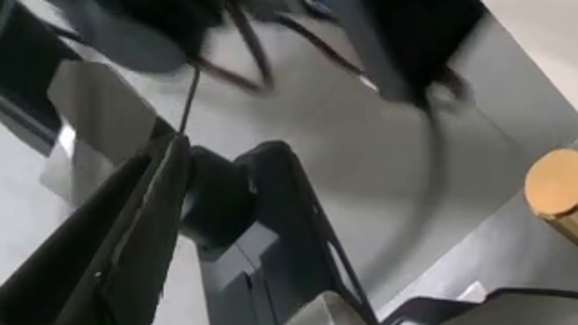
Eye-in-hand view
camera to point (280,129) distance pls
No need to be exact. 73 cm
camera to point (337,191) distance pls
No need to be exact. 80 cm
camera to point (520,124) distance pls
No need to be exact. 76 cm
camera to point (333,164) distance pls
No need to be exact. 77 cm
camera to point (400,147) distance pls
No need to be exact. 77 cm
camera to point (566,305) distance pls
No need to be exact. 53 cm
